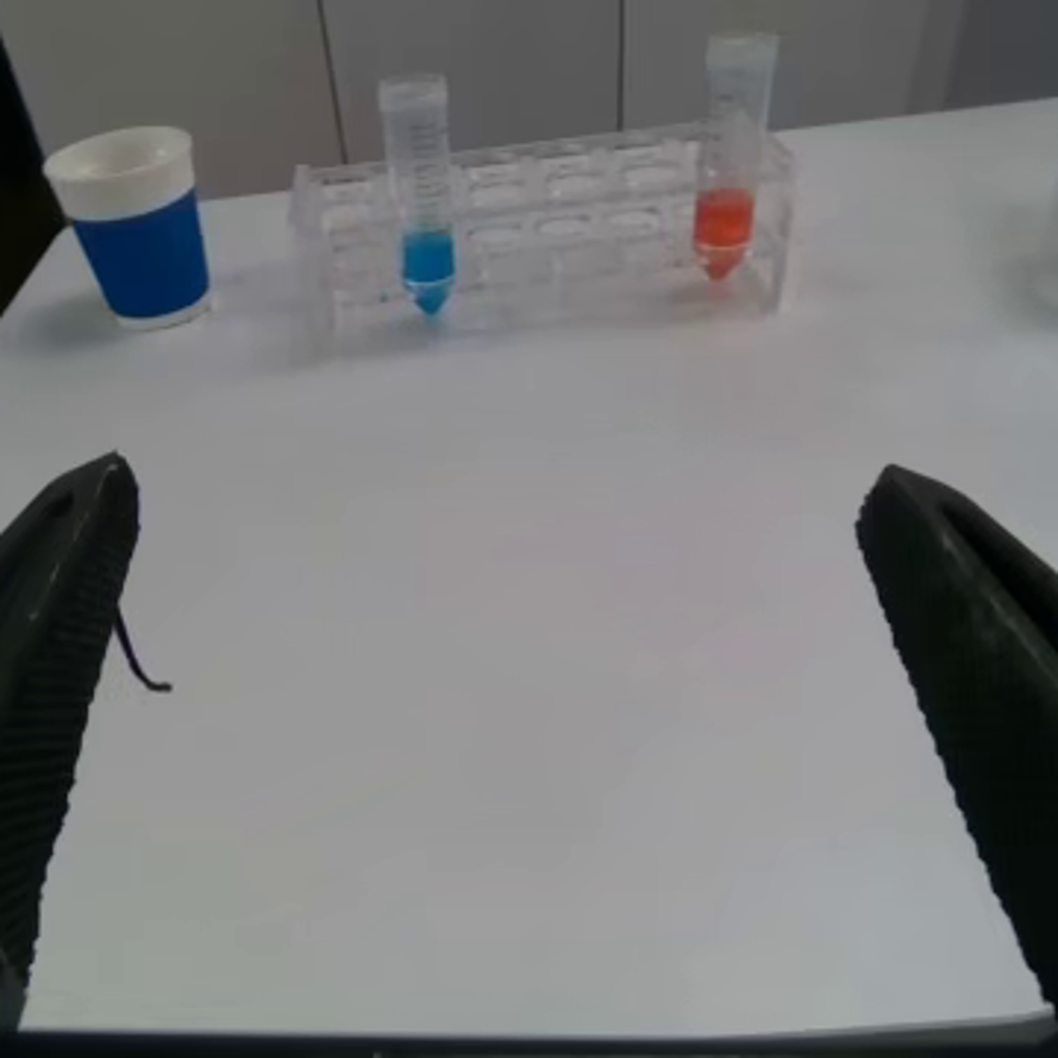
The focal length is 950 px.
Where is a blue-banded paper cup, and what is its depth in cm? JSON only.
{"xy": [121, 177], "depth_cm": 47.0}
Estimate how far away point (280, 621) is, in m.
0.35
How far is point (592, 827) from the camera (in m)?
0.27
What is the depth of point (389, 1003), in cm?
24.2
